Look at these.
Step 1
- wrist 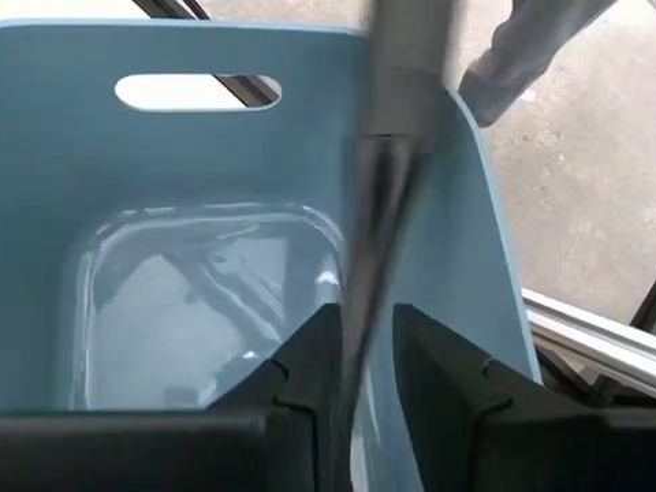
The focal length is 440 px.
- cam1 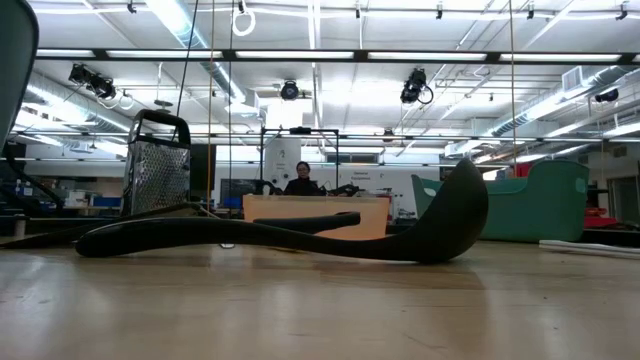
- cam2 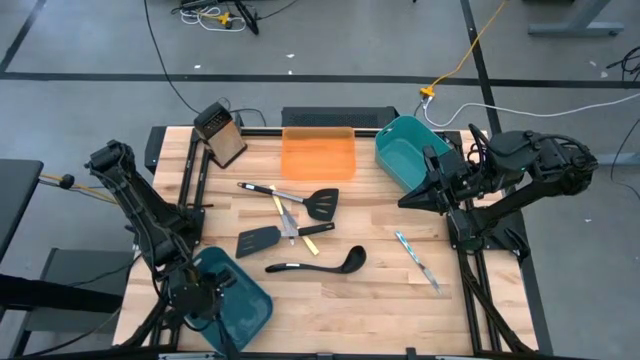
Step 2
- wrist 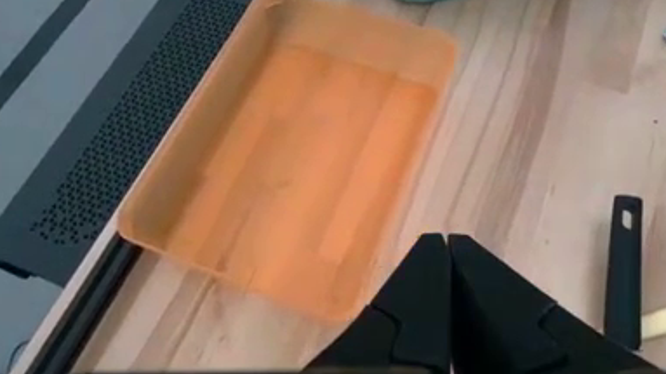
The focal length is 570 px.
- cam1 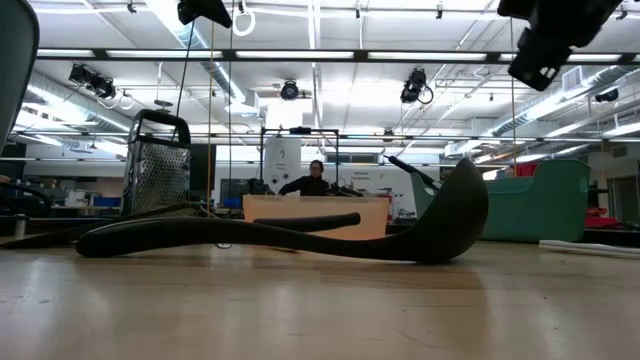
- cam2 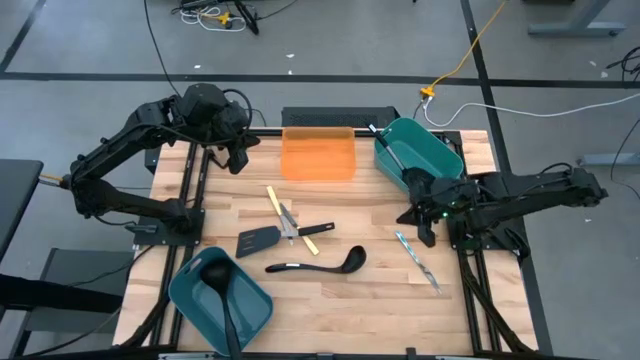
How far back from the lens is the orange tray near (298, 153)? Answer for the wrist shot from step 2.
50.7cm
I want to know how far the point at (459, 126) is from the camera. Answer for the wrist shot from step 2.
50.5cm
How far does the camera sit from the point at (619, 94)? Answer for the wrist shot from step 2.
50.3cm
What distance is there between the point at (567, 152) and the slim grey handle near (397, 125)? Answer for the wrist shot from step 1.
144.4cm
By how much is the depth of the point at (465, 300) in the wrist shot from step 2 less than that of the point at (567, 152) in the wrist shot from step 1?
128.6cm
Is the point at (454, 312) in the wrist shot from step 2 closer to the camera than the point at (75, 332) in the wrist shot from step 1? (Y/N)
Y
